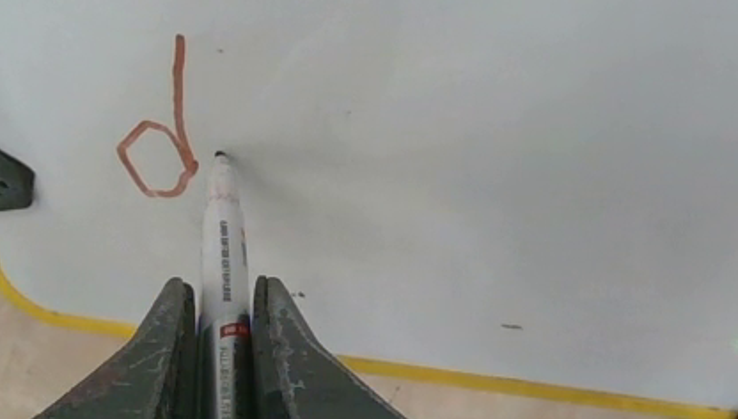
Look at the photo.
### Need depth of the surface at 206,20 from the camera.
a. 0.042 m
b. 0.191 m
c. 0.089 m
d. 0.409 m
b

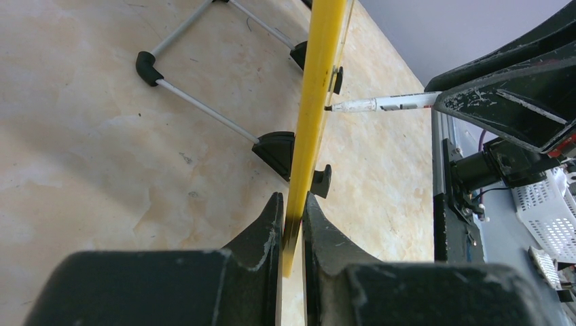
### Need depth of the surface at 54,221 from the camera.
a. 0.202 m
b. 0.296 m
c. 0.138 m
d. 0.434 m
c

